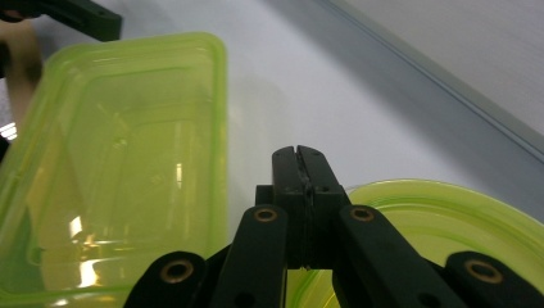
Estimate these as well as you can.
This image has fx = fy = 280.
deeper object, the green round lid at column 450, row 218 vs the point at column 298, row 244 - the green round lid at column 450, row 218
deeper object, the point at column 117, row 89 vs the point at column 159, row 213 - the point at column 117, row 89
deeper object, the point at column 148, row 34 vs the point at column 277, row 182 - the point at column 148, row 34
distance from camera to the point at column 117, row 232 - 167 millimetres
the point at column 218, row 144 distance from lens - 187 millimetres
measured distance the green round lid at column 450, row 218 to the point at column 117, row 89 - 246 millimetres
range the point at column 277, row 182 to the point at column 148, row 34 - 238 millimetres
